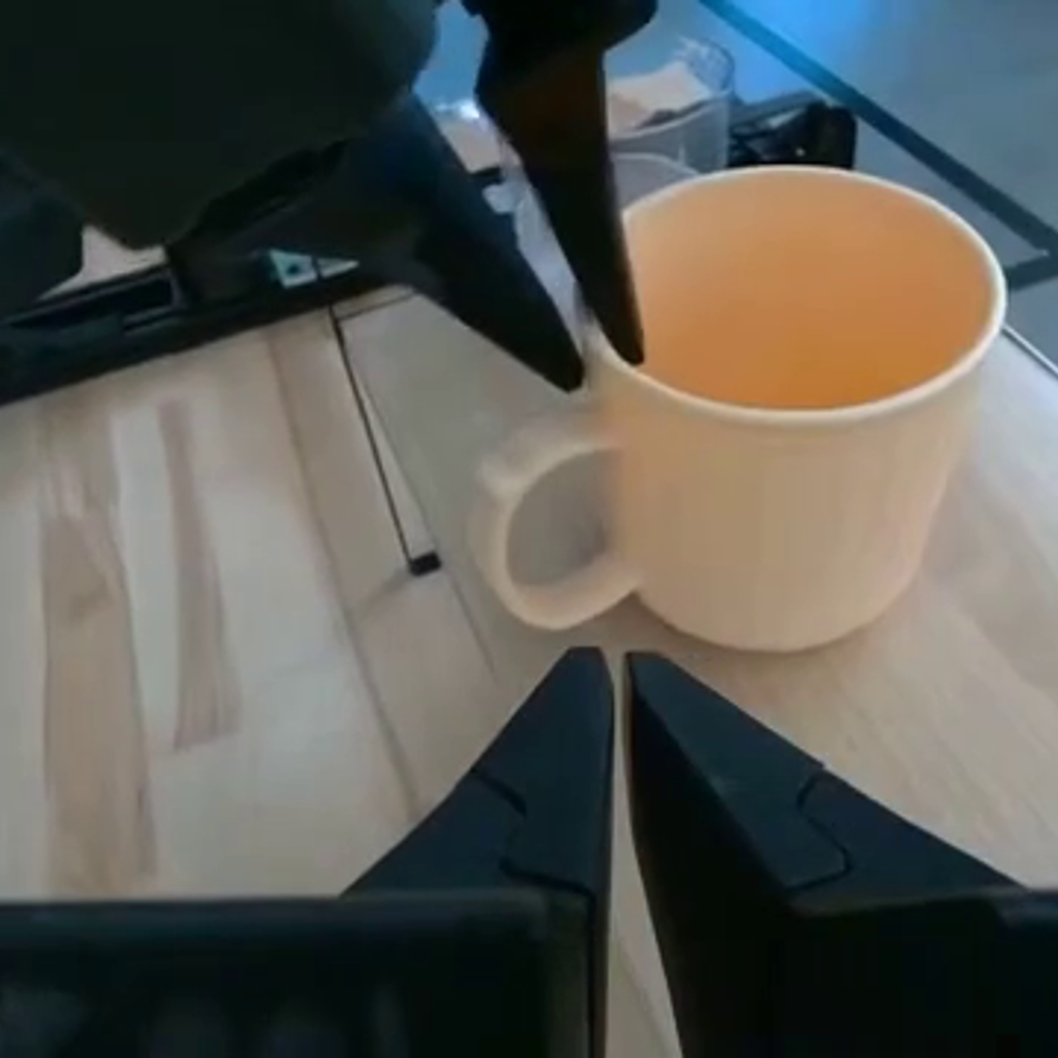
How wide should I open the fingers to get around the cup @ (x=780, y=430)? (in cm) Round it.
around 8 centimetres
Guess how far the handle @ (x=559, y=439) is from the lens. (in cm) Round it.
around 20 centimetres
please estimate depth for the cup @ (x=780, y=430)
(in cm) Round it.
around 18 centimetres
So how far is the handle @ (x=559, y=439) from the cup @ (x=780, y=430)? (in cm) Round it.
around 5 centimetres
